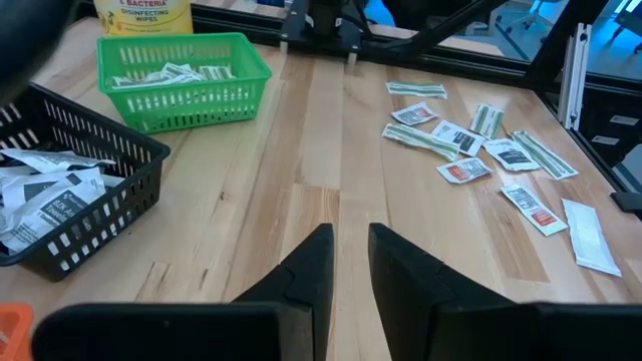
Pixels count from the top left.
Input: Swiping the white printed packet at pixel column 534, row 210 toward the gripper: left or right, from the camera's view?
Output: Left
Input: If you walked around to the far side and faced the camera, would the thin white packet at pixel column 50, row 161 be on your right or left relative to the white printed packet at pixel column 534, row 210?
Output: Right
